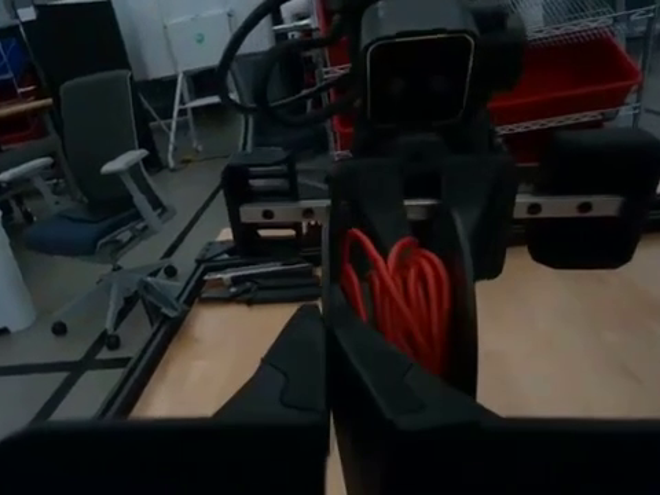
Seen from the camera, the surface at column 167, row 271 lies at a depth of 235.6 cm.
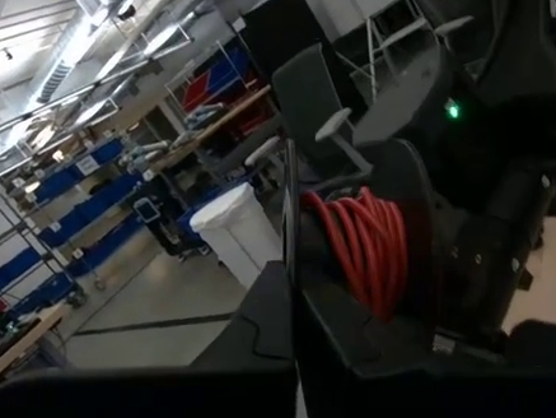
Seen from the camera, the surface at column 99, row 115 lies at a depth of 589.0 cm.
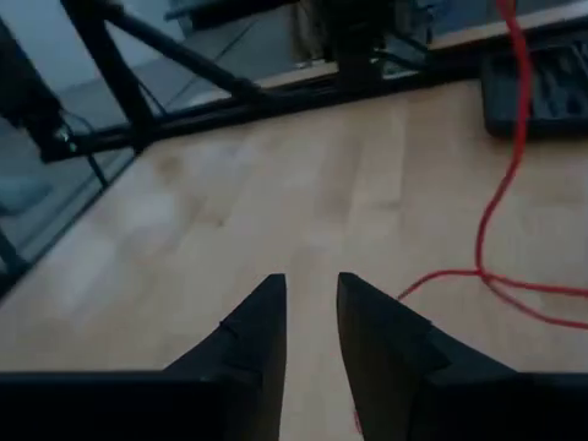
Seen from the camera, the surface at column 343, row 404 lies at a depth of 22.6 cm.
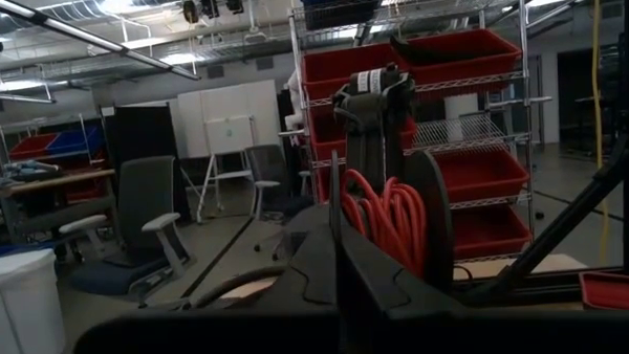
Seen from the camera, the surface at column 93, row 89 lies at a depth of 523.4 cm.
